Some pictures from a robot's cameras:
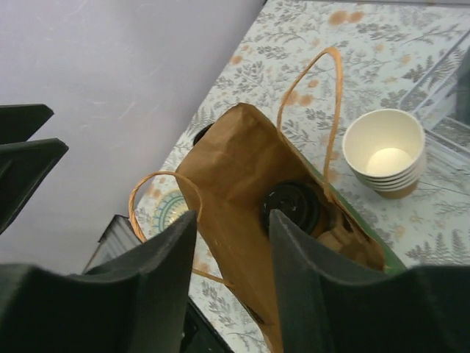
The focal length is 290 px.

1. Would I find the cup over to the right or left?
right
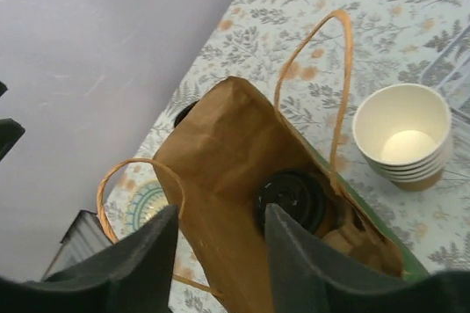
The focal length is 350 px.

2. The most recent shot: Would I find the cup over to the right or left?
right
